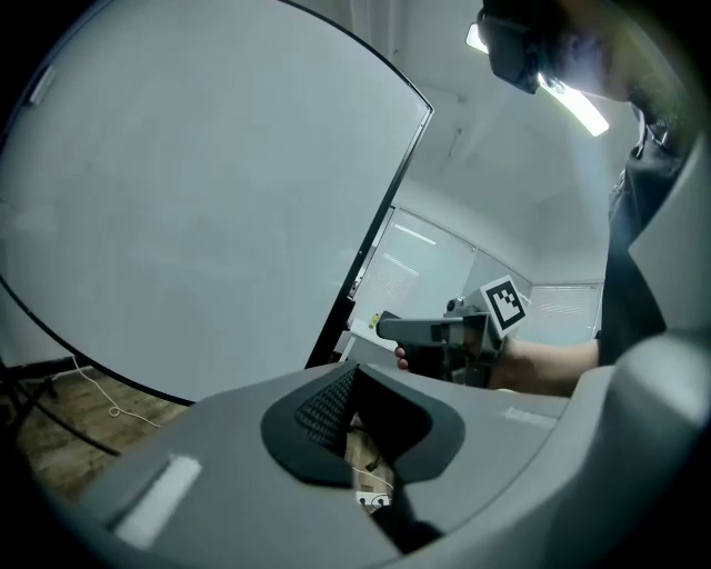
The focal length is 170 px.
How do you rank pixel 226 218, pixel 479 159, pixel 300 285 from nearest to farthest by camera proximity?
pixel 226 218, pixel 300 285, pixel 479 159

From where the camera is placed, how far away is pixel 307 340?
11.91 inches

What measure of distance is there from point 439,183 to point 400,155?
258.1 centimetres

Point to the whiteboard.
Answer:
(201, 190)

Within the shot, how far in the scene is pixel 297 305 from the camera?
0.916ft

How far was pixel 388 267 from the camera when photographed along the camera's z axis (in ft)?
7.315

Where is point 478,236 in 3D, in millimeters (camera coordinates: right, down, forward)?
(1846, -691, 2146)

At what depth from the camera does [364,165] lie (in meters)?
0.276

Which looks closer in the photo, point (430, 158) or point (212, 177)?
point (212, 177)

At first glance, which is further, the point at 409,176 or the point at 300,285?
the point at 409,176

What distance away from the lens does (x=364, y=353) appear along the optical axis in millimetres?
2003

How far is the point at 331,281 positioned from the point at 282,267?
8.9cm

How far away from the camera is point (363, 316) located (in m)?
2.216

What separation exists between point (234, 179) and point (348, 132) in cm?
21.0

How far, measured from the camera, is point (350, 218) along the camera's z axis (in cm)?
28.9

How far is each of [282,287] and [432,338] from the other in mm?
230

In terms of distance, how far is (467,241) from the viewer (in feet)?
7.059

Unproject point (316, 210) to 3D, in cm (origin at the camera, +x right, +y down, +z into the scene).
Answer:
(-6.4, -11.7, 25.8)
